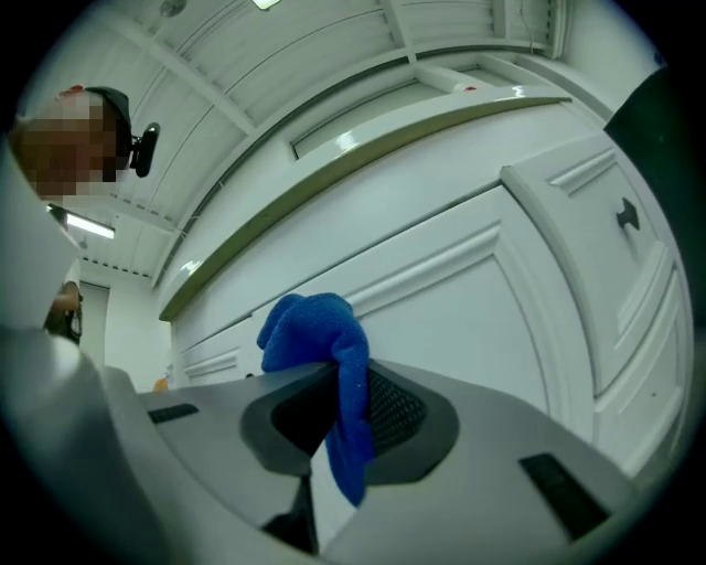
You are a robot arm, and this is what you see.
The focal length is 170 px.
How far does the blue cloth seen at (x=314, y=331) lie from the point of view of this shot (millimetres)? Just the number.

98

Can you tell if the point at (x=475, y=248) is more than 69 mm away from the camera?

Yep.

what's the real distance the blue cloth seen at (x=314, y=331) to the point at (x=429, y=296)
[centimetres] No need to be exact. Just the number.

9

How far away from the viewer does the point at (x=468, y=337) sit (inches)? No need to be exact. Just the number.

4

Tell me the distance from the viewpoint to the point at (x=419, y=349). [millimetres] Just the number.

116

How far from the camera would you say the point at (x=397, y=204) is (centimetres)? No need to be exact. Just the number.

14

